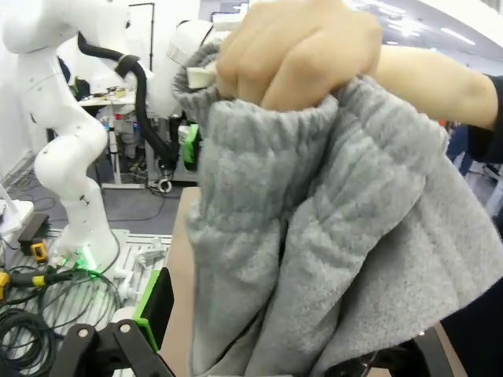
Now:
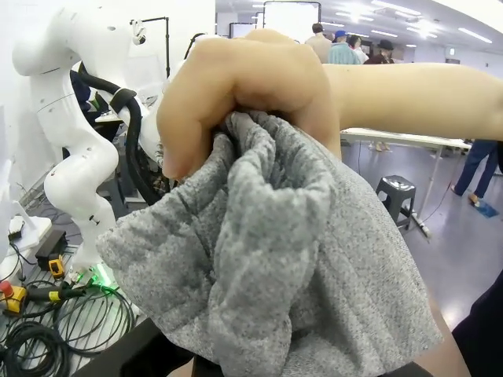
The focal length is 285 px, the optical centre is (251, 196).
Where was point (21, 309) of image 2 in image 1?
[5, 295]
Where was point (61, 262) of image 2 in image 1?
[45, 246]
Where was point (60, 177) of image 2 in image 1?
[52, 155]
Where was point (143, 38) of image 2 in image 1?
[128, 22]
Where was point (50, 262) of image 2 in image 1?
[34, 246]
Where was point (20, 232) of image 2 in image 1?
[2, 216]
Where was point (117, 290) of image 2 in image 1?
[103, 274]
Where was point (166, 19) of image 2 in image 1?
[152, 4]
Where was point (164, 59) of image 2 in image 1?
[148, 45]
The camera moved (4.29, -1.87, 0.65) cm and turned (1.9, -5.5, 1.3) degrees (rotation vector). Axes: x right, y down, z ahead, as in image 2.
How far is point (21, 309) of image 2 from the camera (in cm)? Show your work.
In image 1: (5, 295)
Lens distortion: too large to triangulate
Depth ≈ 57.9 cm
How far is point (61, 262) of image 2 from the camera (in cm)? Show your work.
In image 1: (45, 246)
Lens distortion: too large to triangulate
Depth ≈ 73.4 cm
